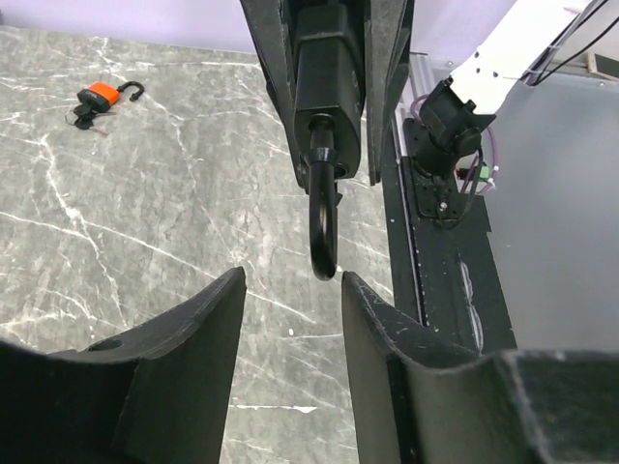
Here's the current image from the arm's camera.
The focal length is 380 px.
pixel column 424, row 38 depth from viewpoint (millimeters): 728
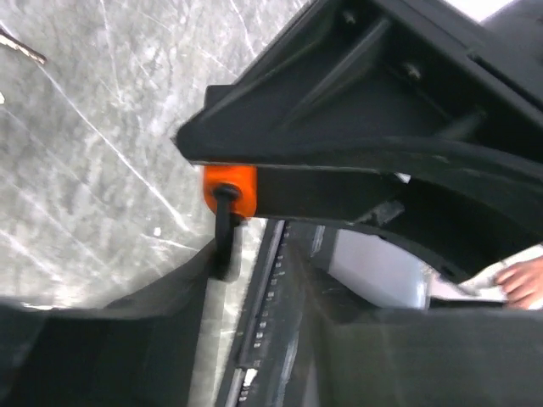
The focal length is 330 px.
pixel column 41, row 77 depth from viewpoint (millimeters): 251
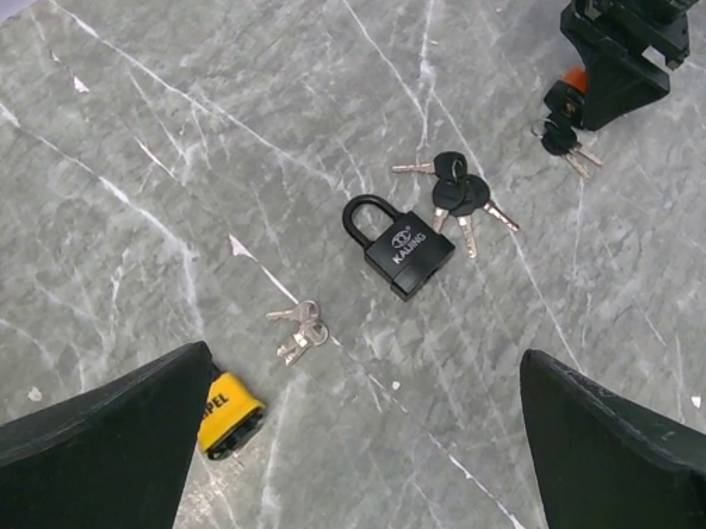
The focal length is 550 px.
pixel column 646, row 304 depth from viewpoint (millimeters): 440
